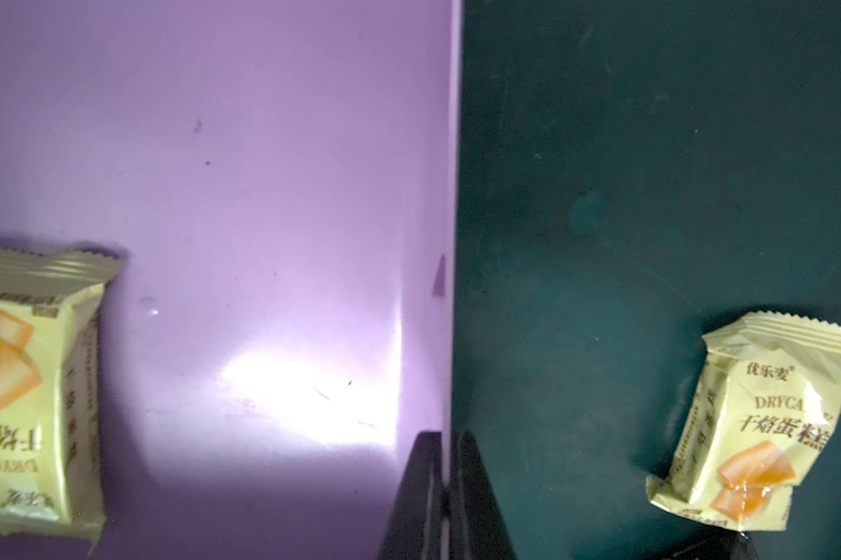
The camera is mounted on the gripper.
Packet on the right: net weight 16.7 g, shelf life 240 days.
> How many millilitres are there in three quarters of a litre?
There are 750 millilitres in three quarters of a litre.
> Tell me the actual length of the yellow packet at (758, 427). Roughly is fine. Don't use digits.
Eight centimetres
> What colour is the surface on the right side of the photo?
Dark green or teal.
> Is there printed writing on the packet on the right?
Yes, there is.
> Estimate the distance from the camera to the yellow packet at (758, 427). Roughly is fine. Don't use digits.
Fourteen centimetres
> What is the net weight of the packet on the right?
The packet on the right has a net weight of 16.7 g.
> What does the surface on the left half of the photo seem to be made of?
It seems to be made of smooth, shiny plastic.
